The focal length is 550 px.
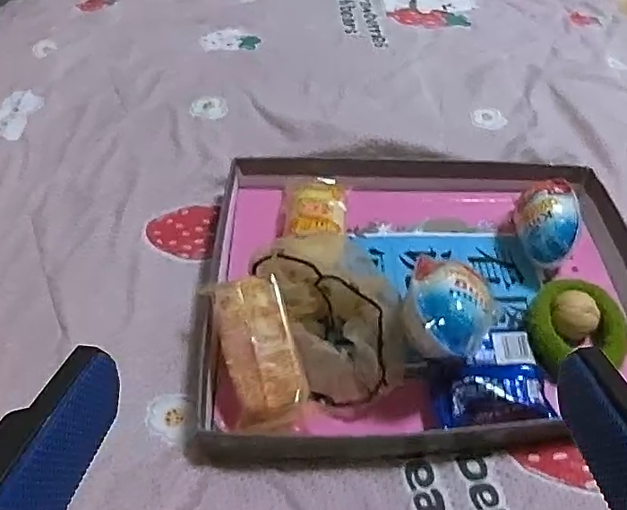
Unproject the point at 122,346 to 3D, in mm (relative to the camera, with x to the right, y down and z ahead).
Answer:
(-122, 60, 338)

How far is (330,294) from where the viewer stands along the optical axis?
32.3cm

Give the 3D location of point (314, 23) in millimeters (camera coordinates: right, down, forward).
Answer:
(0, -287, 648)

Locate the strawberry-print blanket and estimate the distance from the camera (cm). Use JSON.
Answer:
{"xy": [353, 83], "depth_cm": 54.7}

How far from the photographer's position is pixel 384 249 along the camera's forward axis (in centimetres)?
40.4

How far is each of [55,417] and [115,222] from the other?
0.34 metres

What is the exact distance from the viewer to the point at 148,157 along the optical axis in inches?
18.17

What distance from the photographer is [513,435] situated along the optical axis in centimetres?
28.9

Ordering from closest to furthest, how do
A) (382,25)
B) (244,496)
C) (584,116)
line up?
1. (244,496)
2. (584,116)
3. (382,25)

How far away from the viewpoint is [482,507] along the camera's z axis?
0.28 m

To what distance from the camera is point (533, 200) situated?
0.38 metres

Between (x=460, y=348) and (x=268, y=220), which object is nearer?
(x=460, y=348)

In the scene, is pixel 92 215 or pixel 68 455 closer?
pixel 68 455

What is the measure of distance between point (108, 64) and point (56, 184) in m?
0.20

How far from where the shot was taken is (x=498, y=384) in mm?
299

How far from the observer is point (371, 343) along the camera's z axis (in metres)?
0.31

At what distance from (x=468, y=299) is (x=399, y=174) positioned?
17.9 centimetres

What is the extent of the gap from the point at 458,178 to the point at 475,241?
0.200ft
